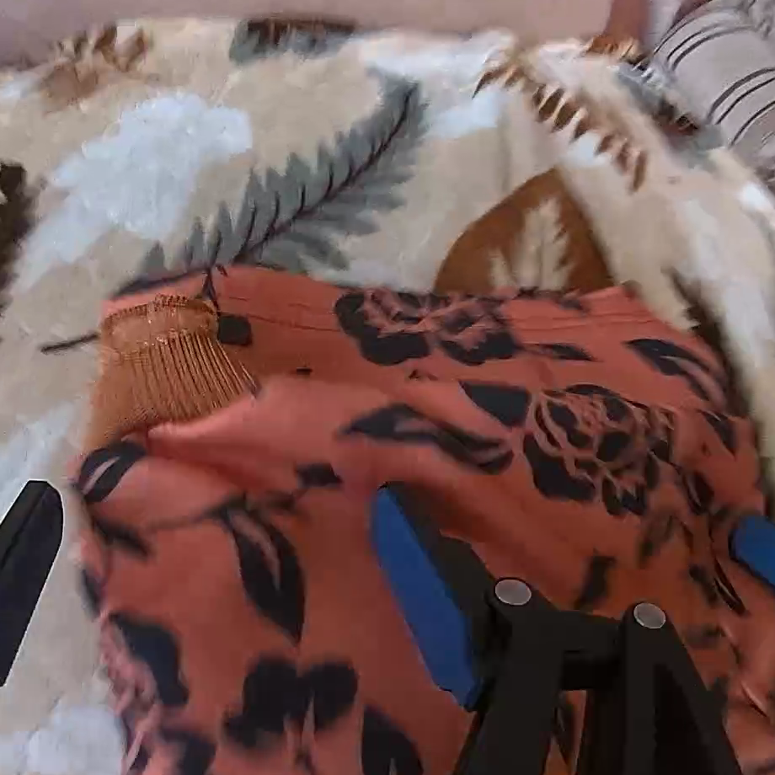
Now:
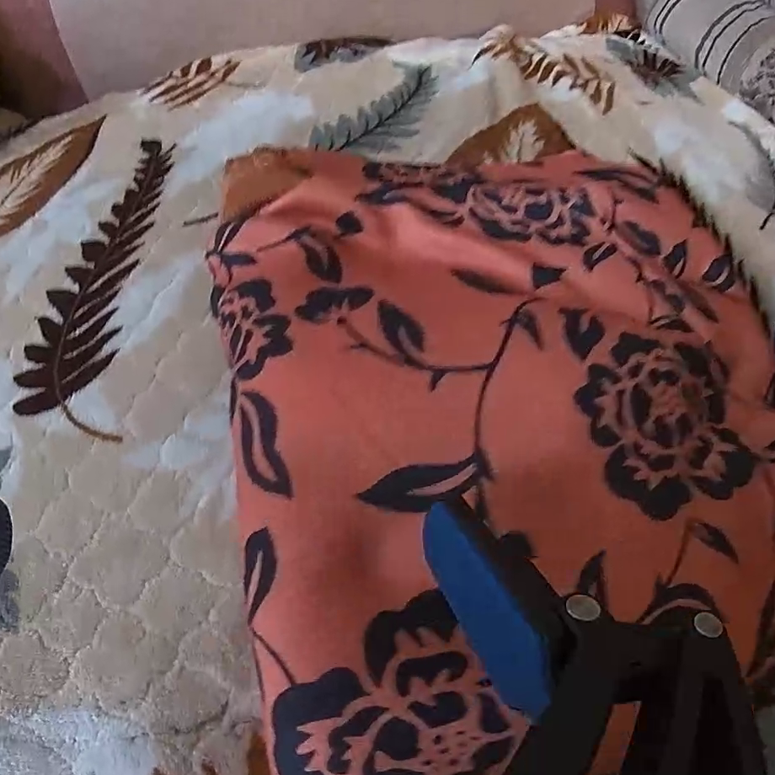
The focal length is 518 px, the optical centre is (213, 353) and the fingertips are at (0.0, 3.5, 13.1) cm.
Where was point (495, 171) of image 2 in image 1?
[524, 316]
